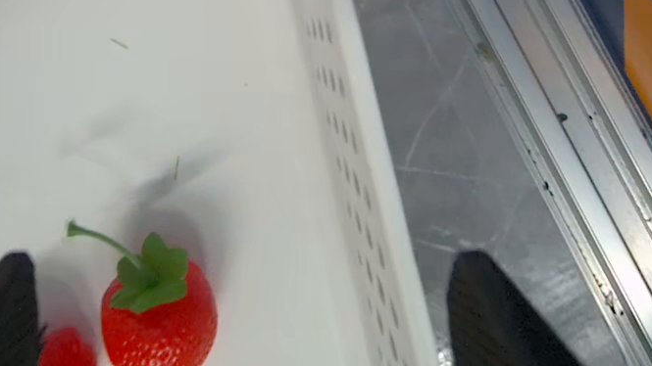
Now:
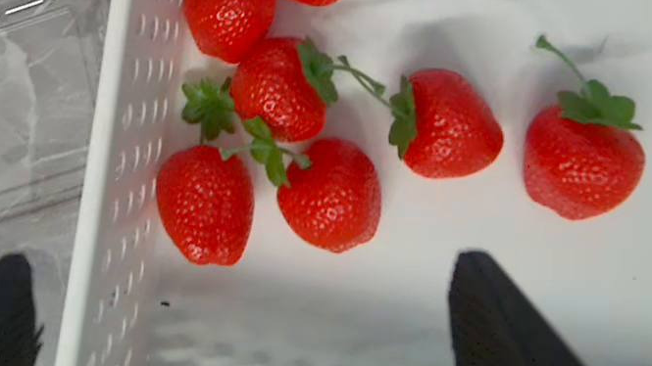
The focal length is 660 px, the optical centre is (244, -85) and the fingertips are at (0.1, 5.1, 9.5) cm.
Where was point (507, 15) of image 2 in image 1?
[74, 172]
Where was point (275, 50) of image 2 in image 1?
out of view
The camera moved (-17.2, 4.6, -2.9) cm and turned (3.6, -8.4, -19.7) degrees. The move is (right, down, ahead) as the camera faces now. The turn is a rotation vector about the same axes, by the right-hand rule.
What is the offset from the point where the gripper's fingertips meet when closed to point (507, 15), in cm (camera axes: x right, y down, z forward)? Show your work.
Match in image 1: (74, 172)
Lens distortion: small
With the camera's turn undone = (74, 172) rotated by (-3.6, 8.4, 19.7) degrees = (88, 154)
Disparity in x = 88 − 507 = -419 px
Pixels from centre = 88 − 244 = -156 px
Depth = (focal length × move right − pixels from centre × move ahead) ÷ disparity = (660 × (-17.2) − (-156) × (-2.9)) ÷ (-419) = (-11352 − 452.4) ÷ (-419) = -11804.4 ÷ (-419) = 28.2 cm
Right of the camera ≈ 11.2 cm
Down from the camera ≈ 4.0 cm
From the fingertips = (right, down, depth) − fingertips = (11.2, 4.0, 28.2) − (0.1, 5.1, 9.5) = (11.1, -1.1, 18.7) cm
Between the fingers? no
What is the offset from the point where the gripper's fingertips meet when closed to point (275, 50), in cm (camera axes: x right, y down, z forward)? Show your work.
Match in image 1: out of view, so can't triangulate
Depth by eye ≈ 26.5 cm
Right of the camera ≈ 1.2 cm
Down from the camera ≈ 5.1 cm
From the fingertips = (right, down, depth) − fingertips = (1.2, 5.1, 26.5) − (0.1, 5.1, 9.5) = (1.1, 0.0, 17.0) cm
Between the fingers? no
